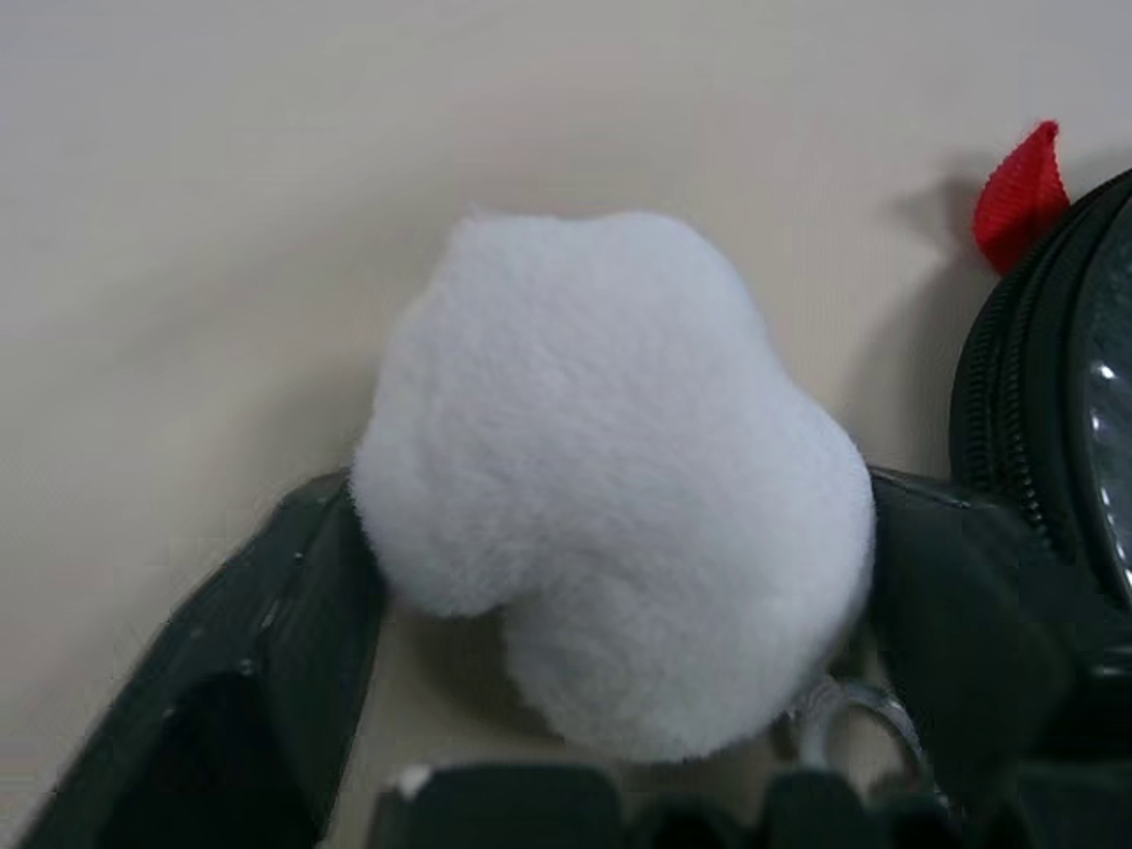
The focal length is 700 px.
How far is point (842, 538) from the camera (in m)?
0.08
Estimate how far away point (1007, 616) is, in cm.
6.2
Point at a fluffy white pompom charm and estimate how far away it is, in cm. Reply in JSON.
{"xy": [609, 467], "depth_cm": 6.9}
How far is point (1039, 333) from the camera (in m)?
0.11
